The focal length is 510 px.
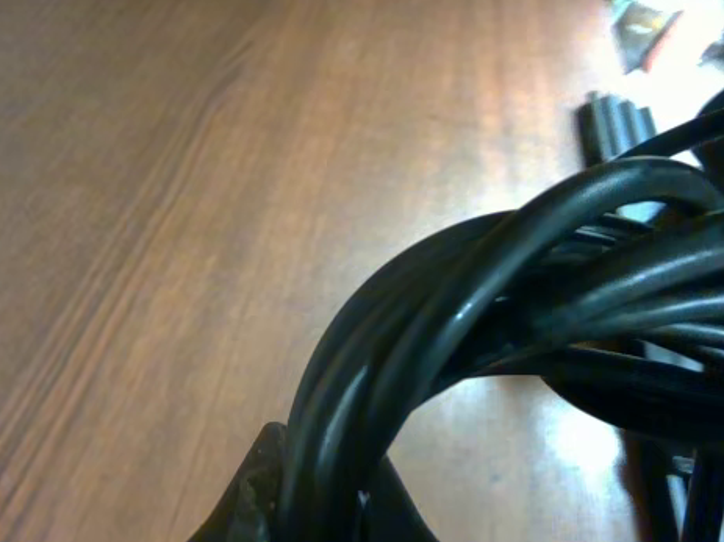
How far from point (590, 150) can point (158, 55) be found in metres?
0.397

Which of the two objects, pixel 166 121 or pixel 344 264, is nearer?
pixel 344 264

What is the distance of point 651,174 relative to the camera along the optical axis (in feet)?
0.286

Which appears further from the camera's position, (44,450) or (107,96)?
(107,96)

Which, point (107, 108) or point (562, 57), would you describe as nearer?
point (107, 108)

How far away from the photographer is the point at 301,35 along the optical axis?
495mm

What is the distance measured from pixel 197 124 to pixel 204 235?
113mm

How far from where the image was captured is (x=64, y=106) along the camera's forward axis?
38.5cm

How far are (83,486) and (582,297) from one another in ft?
0.857

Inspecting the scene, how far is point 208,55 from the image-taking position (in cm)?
45.2

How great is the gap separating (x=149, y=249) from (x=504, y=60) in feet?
1.344

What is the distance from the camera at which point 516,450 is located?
302mm

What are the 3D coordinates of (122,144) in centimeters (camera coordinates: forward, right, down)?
(37.4, -18.2, -9.6)

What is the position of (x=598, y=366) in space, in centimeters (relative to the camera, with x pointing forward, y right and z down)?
(9.4, 4.2, 1.7)

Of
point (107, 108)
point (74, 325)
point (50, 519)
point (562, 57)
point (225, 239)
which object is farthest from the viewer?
point (562, 57)

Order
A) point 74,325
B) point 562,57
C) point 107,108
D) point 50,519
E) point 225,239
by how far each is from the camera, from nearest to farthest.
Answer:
point 50,519 → point 74,325 → point 225,239 → point 107,108 → point 562,57

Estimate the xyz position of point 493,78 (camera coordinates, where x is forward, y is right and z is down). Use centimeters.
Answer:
(51.2, 12.9, -19.1)

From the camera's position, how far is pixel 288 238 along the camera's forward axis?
355 millimetres

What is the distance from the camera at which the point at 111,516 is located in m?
0.240

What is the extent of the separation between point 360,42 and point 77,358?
393 mm

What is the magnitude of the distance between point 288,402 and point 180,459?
0.214ft

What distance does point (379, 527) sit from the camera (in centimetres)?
6.1

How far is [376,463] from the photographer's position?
2.94 inches
